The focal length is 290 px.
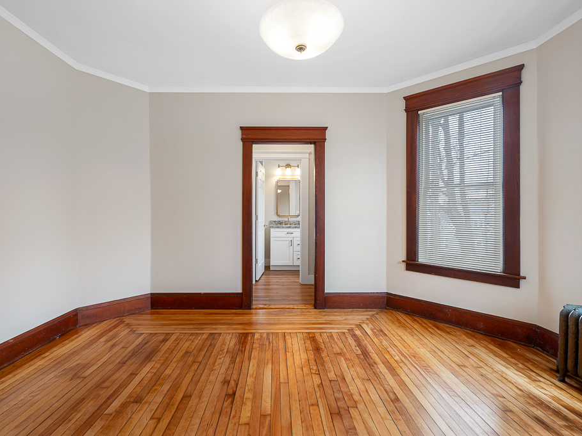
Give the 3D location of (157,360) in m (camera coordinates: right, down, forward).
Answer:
(-1.12, 1.20, 2.37)

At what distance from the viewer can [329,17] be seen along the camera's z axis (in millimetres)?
1724

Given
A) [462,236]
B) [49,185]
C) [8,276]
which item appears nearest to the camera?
[8,276]

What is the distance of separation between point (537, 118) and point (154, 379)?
4.00m

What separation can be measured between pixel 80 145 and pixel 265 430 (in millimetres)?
3260

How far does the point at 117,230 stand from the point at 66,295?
0.84m

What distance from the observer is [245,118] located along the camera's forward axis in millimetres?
3700

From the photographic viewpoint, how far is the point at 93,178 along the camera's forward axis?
3140 millimetres

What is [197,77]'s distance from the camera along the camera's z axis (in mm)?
3394

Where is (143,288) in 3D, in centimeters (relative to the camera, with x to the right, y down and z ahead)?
(-188, 90, 358)

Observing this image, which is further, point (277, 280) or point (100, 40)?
point (277, 280)

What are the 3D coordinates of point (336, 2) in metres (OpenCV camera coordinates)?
(0.34, -1.64, 2.22)

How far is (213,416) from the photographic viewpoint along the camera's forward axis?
173 cm

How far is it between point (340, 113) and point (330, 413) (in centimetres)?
325

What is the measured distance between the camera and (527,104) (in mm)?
2885

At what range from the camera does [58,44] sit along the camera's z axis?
2.68 meters

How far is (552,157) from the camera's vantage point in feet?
8.84

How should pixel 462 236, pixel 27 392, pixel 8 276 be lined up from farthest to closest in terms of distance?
pixel 462 236 > pixel 8 276 > pixel 27 392

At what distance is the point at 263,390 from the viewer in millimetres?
2004

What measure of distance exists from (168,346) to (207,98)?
2.91 meters

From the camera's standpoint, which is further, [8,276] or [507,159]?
[507,159]

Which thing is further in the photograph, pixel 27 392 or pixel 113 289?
pixel 113 289

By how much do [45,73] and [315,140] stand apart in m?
2.88
